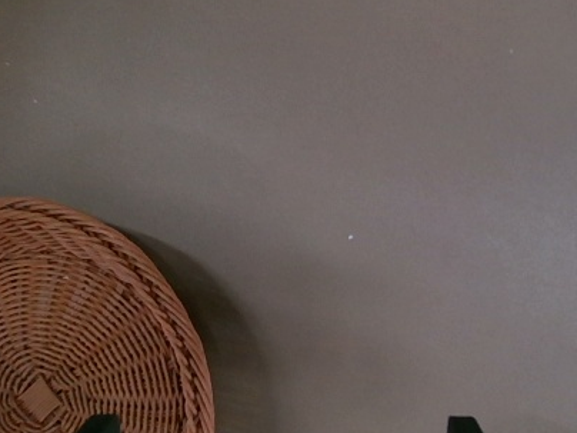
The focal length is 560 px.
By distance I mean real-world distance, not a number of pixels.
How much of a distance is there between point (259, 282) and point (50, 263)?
0.16 metres

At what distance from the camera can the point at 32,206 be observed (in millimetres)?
380

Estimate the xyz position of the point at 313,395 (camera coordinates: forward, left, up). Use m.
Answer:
(0.386, -0.018, -0.127)

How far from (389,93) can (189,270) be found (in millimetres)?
192

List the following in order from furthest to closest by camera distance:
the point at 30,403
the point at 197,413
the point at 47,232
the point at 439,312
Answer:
the point at 30,403 → the point at 47,232 → the point at 439,312 → the point at 197,413

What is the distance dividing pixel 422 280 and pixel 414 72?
0.14 meters

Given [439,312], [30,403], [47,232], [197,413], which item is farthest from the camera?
[30,403]

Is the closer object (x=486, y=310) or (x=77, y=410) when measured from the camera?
(x=486, y=310)

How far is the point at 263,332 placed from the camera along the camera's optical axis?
0.40 m

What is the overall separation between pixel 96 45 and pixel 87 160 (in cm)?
8.8

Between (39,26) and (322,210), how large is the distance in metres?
0.27

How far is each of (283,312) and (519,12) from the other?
262 mm

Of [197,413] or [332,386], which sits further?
[332,386]

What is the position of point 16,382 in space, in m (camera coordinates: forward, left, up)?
(0.424, 0.204, -0.125)

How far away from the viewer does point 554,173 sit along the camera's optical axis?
0.36 metres

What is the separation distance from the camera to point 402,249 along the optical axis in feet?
1.24

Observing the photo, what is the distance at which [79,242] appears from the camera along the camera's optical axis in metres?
0.38

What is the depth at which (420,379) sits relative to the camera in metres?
0.37

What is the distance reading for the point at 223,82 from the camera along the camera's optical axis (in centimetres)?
41.5

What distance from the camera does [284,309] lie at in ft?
1.29

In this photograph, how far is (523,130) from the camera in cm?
36.4

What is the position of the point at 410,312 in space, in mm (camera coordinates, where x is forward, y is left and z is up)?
(374, -85, -66)

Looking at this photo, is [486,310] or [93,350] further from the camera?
[93,350]
